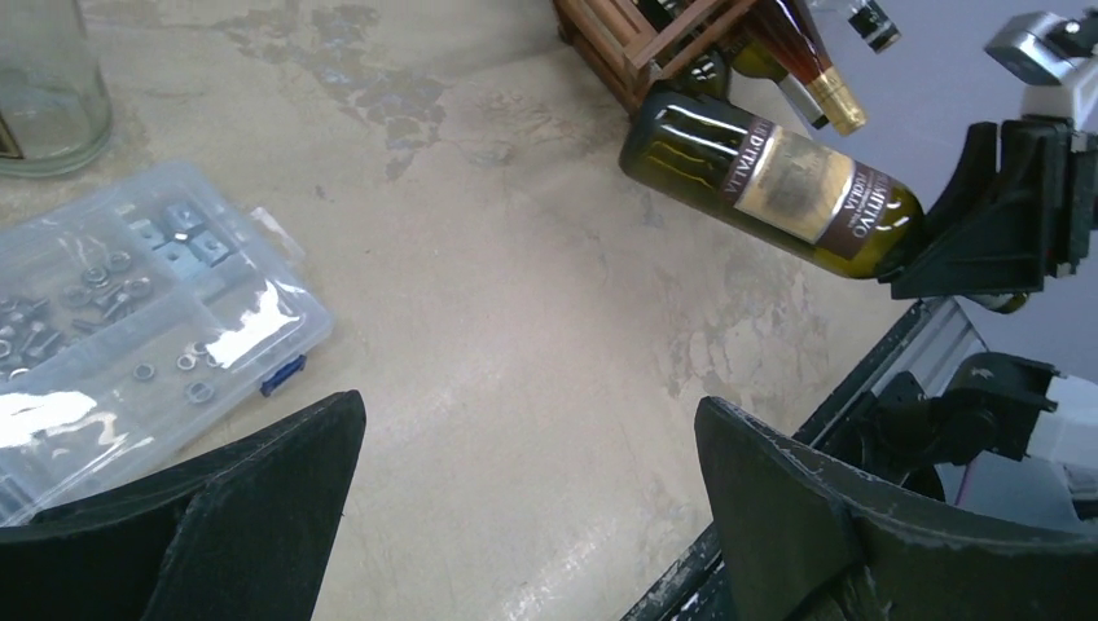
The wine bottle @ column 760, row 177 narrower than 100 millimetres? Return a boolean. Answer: true
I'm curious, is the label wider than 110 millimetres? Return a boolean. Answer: false
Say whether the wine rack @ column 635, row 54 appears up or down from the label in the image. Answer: up
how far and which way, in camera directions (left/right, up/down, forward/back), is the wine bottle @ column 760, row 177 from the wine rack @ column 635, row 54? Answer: right: 81 millimetres, then down: 82 millimetres, then back: 5 millimetres
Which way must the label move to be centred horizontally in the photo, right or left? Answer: left
